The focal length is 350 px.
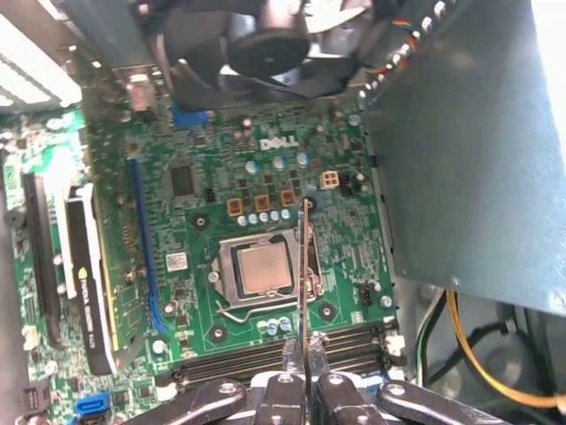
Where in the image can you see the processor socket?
(262, 269)

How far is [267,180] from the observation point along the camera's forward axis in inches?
9.61

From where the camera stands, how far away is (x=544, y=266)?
0.129 meters

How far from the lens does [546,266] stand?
0.127 meters

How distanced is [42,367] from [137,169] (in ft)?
0.453

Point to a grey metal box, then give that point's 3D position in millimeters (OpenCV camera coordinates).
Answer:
(468, 151), at (86, -30, 161)

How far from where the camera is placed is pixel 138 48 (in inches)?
7.17

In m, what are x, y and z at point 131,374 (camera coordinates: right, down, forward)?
(-0.097, 0.102, 0.225)

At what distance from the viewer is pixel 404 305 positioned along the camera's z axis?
10.25 inches

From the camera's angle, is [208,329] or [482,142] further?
[208,329]

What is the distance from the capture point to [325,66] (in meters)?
0.180

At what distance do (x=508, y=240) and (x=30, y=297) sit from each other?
26.8cm

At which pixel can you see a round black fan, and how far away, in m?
(265, 40), 0.135 m

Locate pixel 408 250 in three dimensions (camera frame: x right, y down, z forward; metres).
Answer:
(0.085, 0.022, 0.236)

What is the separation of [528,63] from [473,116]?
33 mm

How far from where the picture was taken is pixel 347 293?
246mm

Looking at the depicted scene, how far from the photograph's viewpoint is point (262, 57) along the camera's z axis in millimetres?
148

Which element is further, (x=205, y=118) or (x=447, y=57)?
(x=205, y=118)

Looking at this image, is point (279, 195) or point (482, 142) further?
point (279, 195)

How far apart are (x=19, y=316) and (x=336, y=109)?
0.252 meters
